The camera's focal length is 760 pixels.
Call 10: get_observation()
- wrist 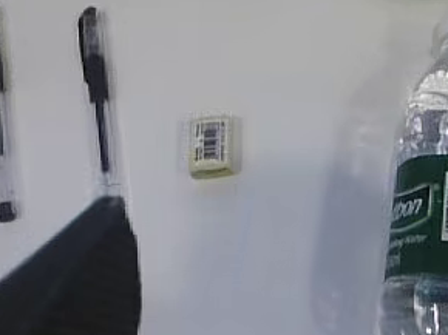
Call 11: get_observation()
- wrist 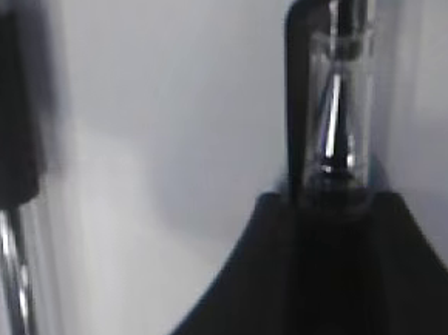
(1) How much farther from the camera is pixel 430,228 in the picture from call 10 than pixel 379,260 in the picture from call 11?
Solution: 22.1 centimetres
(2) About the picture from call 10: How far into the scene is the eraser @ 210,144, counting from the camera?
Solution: roughly 40.9 centimetres
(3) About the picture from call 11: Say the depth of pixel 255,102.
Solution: roughly 11.7 centimetres
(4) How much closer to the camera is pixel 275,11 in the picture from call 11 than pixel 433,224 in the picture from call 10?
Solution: 20.6 centimetres
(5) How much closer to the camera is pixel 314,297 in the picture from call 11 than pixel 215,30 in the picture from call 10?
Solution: 34.0 centimetres
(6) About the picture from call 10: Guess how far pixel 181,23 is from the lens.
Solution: roughly 46.3 centimetres
